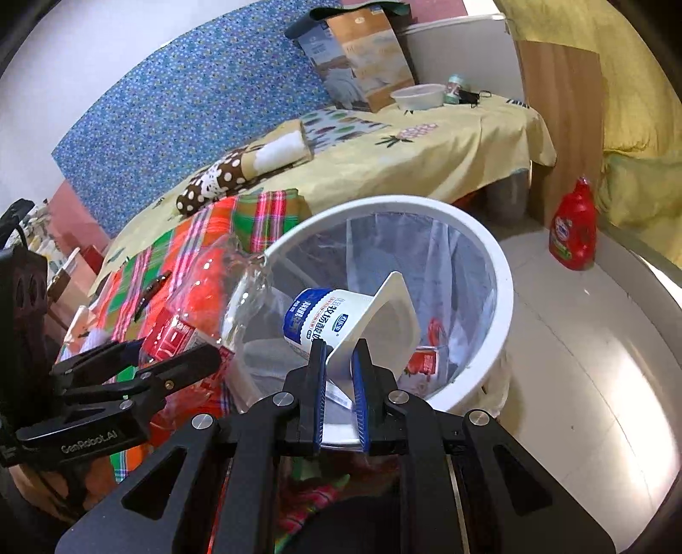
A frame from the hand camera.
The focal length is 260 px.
[request] Looking at this photo, what's the depth of point x=550, y=301?
[reply] approx. 0.580 metres
[request] Distance of point x=299, y=66 from the lens?
[reply] approx. 1.039 metres
[request] Which is closer to the camera if you compare point x=342, y=212 and point x=500, y=402?
[reply] point x=500, y=402
